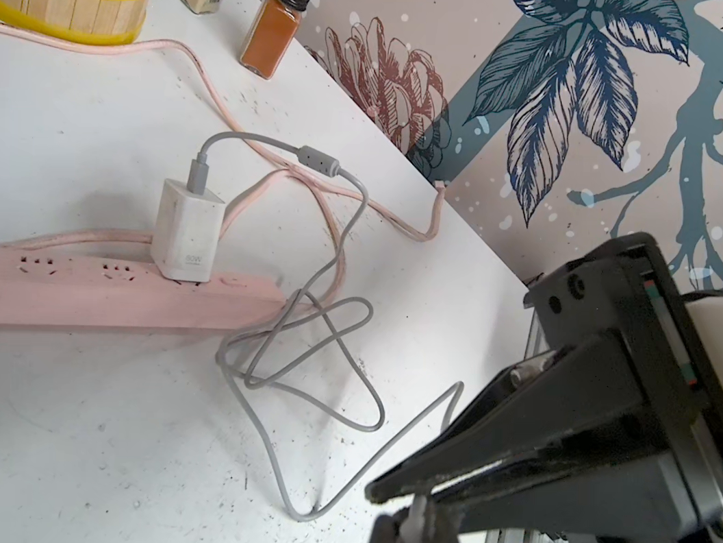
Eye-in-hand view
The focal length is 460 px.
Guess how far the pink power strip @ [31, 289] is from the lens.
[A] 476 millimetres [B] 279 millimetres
B
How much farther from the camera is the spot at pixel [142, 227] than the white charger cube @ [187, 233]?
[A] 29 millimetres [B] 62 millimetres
B
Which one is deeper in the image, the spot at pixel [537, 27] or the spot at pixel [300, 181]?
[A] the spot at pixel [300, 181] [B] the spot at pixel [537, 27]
B
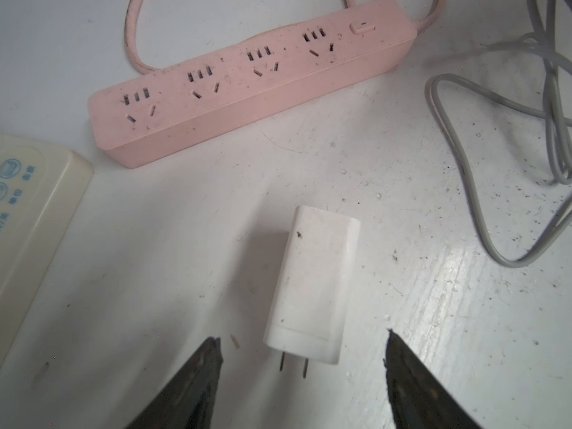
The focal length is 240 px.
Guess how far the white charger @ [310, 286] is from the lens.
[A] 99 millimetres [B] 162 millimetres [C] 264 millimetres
A
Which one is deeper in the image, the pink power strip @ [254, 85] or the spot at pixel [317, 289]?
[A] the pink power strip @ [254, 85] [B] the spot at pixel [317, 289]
A
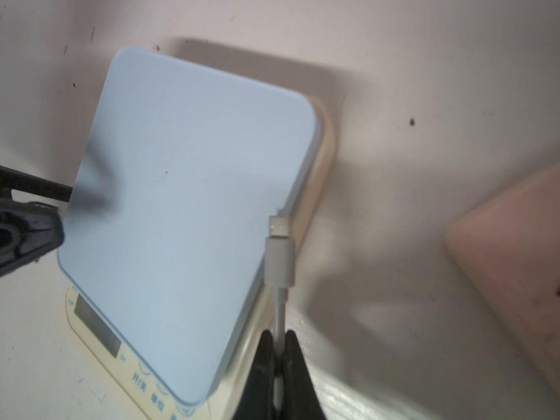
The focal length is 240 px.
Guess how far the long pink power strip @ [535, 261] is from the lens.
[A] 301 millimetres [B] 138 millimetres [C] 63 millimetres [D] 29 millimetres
C
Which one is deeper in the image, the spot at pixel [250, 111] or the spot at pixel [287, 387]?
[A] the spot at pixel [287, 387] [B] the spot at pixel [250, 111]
B
